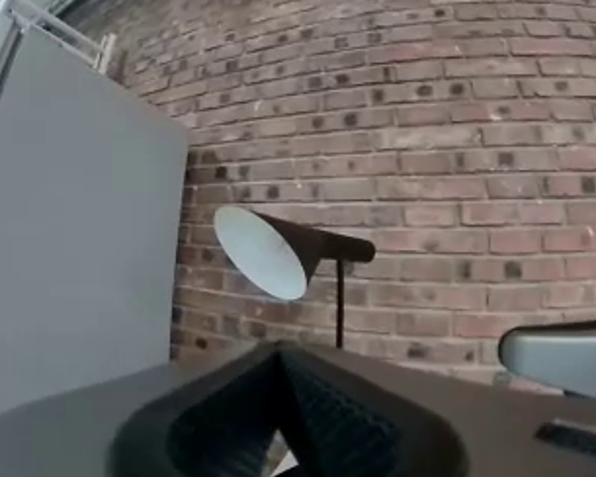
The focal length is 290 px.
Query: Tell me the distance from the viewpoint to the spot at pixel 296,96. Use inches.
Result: 28.8 inches
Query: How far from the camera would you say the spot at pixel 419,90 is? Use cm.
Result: 63.6 centimetres
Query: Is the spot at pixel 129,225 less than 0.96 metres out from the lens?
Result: yes
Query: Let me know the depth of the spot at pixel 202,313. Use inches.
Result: 30.1 inches
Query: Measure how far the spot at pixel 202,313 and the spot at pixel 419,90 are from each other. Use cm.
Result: 79.3 centimetres
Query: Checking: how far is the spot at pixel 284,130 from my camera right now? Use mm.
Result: 736 millimetres
